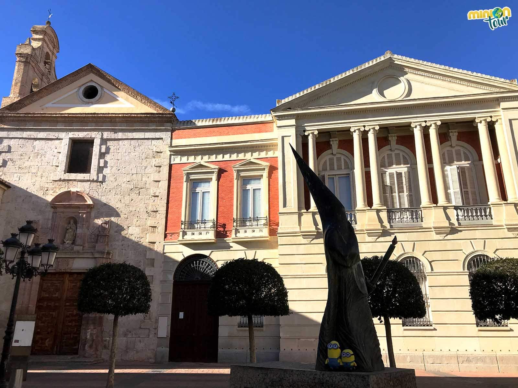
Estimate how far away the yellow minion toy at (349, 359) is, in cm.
532.4
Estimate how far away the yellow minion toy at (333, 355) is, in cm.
539.8
